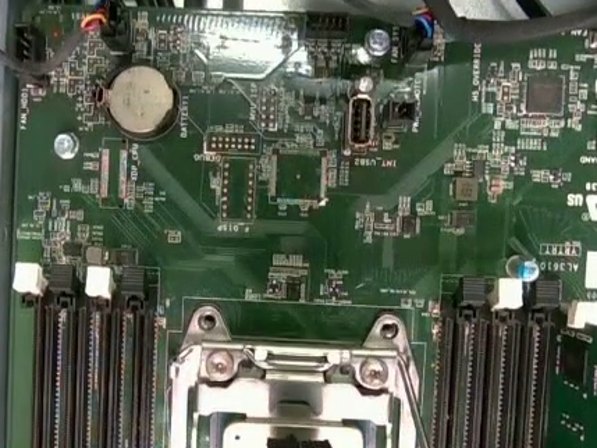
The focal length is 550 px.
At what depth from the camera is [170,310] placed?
16.8cm

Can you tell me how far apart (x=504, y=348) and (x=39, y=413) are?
14.4 centimetres

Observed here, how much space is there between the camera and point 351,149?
17.0cm

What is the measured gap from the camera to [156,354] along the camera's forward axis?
167 millimetres

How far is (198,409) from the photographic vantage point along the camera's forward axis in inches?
6.37

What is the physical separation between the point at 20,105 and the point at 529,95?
0.158 meters

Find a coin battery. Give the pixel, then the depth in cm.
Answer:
(142, 100), 16.3 cm

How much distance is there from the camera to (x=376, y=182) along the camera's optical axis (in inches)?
6.76

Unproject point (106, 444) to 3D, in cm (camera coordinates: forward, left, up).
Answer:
(16.5, 6.0, -6.9)

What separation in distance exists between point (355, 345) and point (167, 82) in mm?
97

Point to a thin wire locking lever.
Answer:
(420, 429)

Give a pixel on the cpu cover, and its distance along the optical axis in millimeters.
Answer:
(294, 372), 163 millimeters

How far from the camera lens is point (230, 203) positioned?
170mm

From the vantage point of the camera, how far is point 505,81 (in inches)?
6.84

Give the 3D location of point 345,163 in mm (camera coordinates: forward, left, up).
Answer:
(171, -14, 18)

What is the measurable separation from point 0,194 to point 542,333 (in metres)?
0.168

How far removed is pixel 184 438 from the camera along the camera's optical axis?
0.166m
